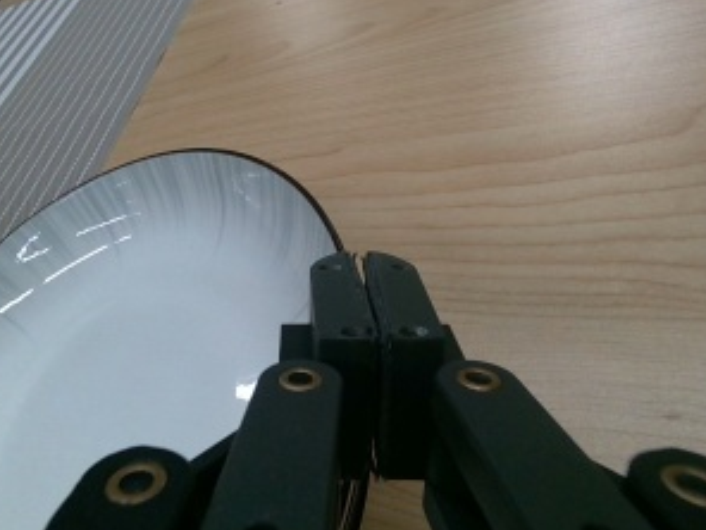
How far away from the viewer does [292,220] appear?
0.521ft

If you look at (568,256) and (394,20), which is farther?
(394,20)

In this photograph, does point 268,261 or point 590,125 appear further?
point 590,125

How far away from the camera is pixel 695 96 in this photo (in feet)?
0.62

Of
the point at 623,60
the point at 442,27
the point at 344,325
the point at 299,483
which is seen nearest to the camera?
the point at 299,483

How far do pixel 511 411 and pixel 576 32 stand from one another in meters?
0.21

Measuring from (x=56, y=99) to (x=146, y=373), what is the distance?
11.01 inches

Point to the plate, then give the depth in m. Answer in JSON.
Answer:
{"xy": [122, 337], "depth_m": 0.180}

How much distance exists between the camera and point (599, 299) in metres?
0.16

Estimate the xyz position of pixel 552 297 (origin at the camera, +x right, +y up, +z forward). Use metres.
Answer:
(0.060, -0.010, 0.163)

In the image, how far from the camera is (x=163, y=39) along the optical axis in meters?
0.35

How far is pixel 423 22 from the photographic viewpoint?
26.5 cm

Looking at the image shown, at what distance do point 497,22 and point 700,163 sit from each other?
0.384 feet

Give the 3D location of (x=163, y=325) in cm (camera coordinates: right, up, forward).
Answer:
(-6.7, -2.1, 17.8)

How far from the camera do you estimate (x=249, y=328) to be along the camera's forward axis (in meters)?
0.16

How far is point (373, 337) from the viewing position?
77mm

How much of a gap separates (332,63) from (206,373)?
7.06 inches

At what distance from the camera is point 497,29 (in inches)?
9.59
